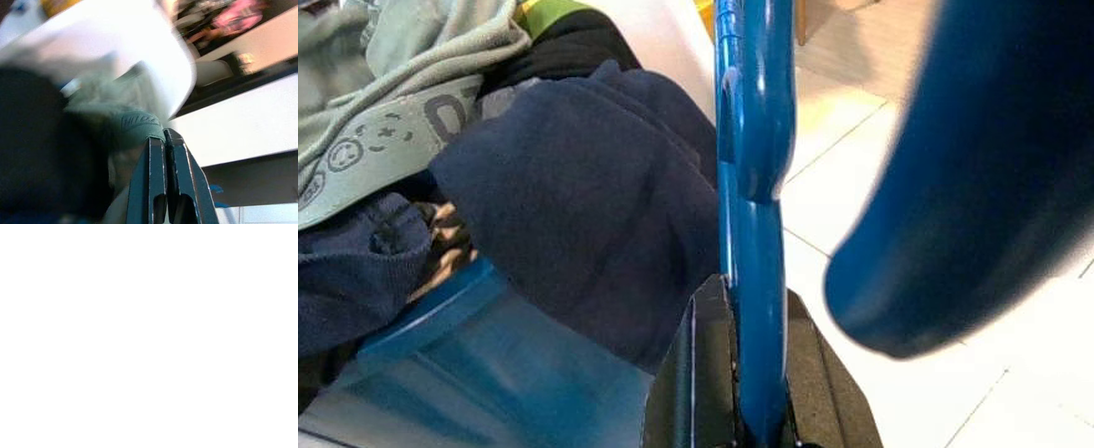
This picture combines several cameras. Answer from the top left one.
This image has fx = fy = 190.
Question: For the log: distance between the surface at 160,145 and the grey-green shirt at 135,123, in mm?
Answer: I get 48 millimeters.

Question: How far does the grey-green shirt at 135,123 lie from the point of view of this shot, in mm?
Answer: 129 millimeters from the camera.

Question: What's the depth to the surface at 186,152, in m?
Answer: It's 0.082 meters away.

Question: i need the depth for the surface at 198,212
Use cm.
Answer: I'd estimate 6.0 centimeters.

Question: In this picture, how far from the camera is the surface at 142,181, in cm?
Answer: The camera is 6.9 centimeters from the surface at 142,181.

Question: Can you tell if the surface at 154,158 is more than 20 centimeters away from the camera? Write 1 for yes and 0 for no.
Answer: 0

